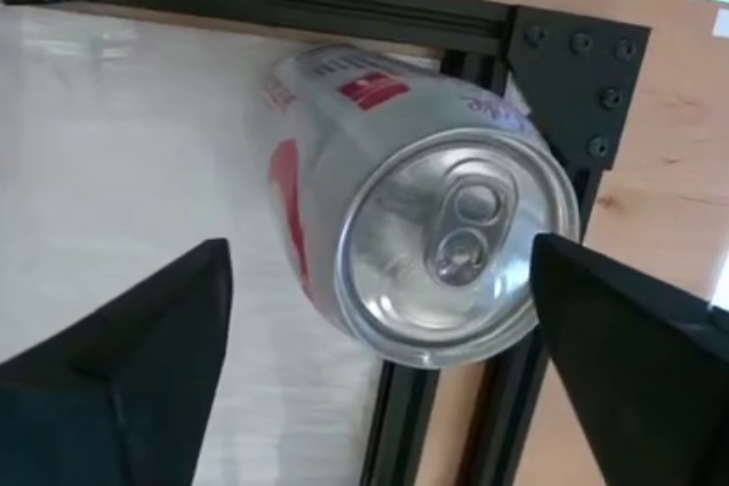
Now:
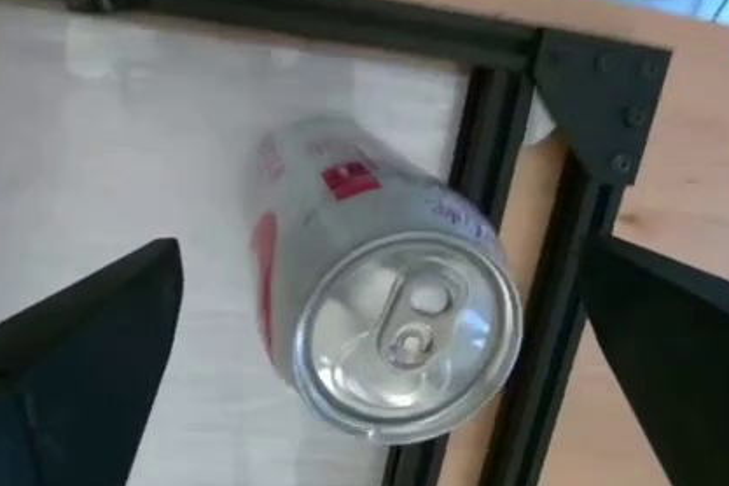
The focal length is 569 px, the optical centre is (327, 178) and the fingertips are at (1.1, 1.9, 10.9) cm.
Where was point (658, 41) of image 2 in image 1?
[635, 18]
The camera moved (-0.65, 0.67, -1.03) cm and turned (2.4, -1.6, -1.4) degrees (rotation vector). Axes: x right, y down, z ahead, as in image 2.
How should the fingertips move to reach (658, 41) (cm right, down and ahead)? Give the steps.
Same point in image 1: (635, 18)
Lens distortion: small
With the camera's turn undone = (635, 18) rotated by (-2.4, 1.6, 1.4) degrees = (656, 49)
Shift in y = 49 - 41 = 8 px, too small to triangulate
Estimated depth ≈ 27.0 cm
Right of the camera ≈ 15.9 cm
Down from the camera ≈ -6.6 cm
Offset = (right, down, depth) - fingertips = (15.9, -6.6, 27.0) - (1.1, 1.9, 10.9) = (14.8, -8.5, 16.1) cm
Is that point where the fingertips would close? no
